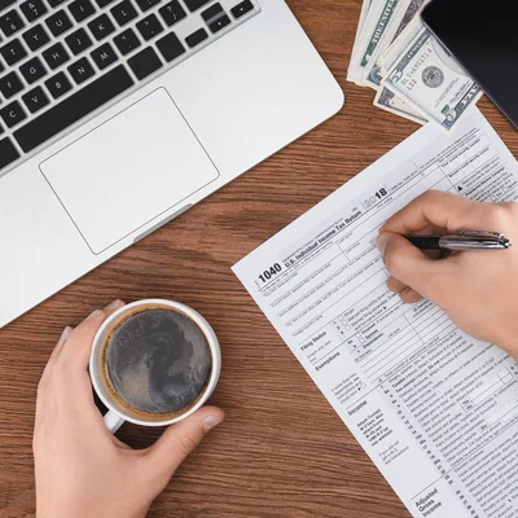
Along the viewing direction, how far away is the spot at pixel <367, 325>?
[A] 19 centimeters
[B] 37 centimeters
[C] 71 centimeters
C
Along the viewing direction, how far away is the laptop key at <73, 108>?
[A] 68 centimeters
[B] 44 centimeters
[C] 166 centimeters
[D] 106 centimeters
A
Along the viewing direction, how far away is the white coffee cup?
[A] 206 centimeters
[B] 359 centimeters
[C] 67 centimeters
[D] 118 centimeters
C
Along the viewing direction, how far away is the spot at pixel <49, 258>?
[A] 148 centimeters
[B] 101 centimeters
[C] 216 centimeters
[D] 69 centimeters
D
